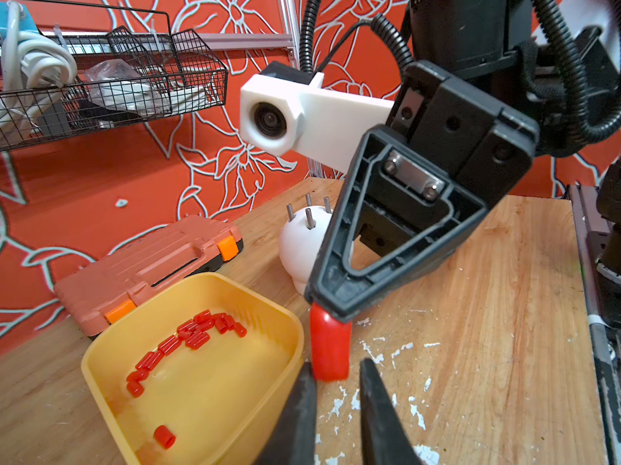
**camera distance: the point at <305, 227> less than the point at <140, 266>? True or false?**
True

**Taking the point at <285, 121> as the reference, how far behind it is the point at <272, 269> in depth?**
34.3 cm

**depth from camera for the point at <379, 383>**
8.0 cm

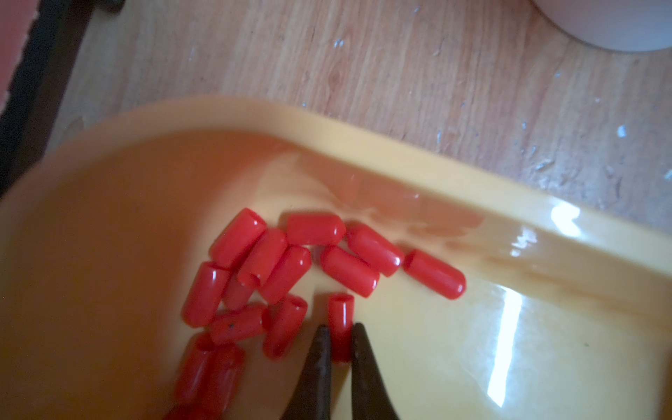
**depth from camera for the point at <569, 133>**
9.9 cm

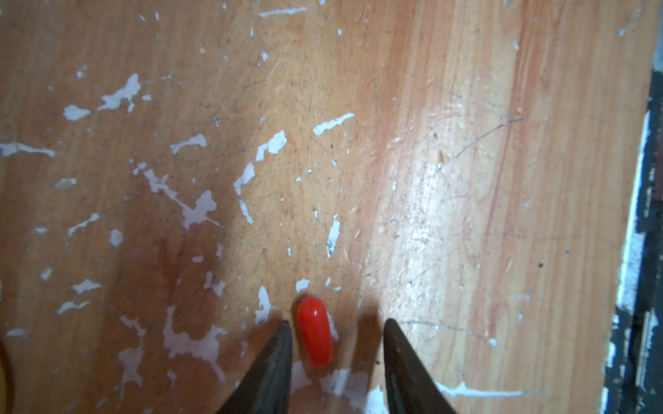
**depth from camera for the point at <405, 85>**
10.5 cm

